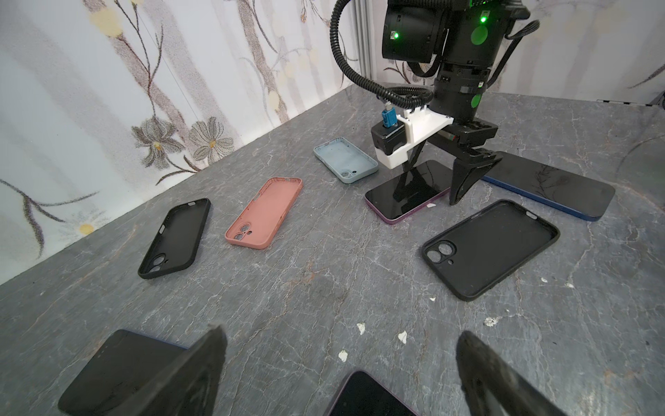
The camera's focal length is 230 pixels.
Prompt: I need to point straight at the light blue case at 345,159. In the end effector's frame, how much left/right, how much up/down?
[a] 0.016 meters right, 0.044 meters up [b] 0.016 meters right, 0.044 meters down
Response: b

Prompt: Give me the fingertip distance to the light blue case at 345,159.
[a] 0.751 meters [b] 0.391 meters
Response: b

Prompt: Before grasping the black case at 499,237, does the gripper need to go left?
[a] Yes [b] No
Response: b

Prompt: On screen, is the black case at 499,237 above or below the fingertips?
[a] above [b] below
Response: a

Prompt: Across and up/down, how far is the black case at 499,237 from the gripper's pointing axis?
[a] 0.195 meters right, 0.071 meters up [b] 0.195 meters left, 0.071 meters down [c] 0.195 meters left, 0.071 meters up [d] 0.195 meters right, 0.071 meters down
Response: d

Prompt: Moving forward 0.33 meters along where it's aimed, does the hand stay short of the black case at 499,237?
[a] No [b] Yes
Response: a

